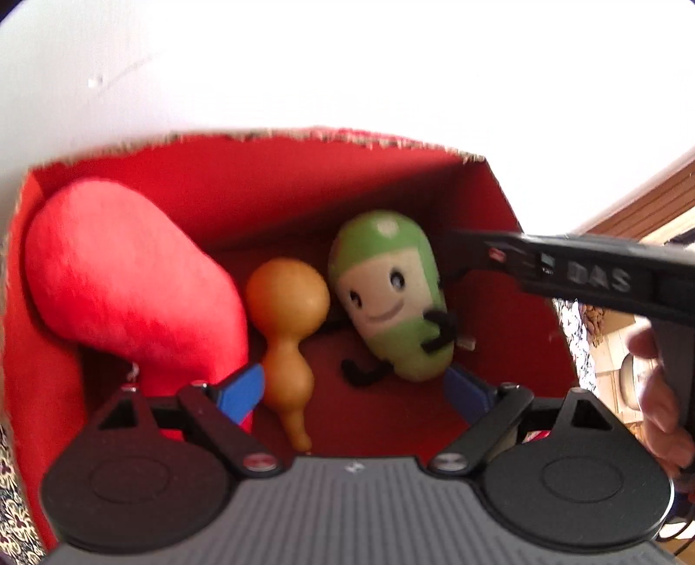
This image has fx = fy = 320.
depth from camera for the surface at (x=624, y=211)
44.0 cm.

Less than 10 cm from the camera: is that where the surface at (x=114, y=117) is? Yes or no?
No.

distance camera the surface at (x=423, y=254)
21.2 cm.

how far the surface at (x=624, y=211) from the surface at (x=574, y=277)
49.4 cm.

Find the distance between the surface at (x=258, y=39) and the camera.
12.6 cm.

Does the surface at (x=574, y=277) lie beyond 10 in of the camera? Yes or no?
No.

